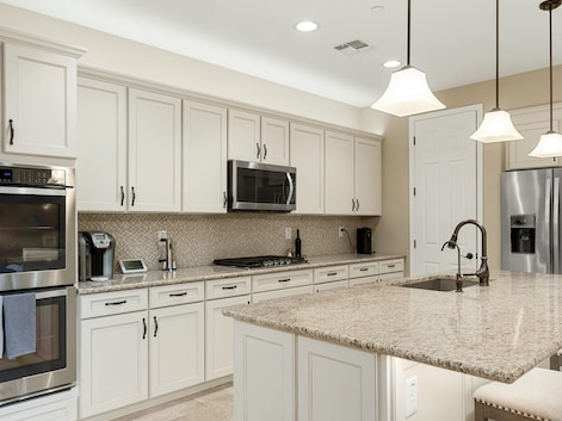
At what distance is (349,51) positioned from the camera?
4.00m

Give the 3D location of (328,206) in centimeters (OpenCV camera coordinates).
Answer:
(53, -4, 499)

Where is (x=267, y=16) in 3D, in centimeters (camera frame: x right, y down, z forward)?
(-10, -143, 332)

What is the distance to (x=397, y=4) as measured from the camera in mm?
3112

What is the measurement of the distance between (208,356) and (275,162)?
1.93 meters

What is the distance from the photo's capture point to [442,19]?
3367 millimetres

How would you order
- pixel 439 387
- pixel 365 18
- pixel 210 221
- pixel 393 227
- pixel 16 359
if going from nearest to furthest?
pixel 439 387, pixel 16 359, pixel 365 18, pixel 210 221, pixel 393 227

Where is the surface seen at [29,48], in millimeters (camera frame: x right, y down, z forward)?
(-1476, -950, 2627)

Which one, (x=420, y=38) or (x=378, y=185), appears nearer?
(x=420, y=38)

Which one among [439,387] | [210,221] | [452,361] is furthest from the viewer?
[210,221]

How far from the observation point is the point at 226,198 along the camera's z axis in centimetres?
397

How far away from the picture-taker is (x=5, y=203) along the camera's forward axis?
249cm

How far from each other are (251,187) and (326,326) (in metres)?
2.56

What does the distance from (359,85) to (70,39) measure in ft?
9.71

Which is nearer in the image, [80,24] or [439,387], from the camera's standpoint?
[439,387]

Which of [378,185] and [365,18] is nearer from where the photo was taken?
[365,18]

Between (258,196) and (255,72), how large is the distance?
134 centimetres

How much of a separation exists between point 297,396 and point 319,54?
3.19 m

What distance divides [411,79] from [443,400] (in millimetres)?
1358

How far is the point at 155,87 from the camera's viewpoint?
3485mm

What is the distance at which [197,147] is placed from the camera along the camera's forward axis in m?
3.76

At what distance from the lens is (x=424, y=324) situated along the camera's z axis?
1694mm

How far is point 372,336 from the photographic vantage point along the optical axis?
153 centimetres
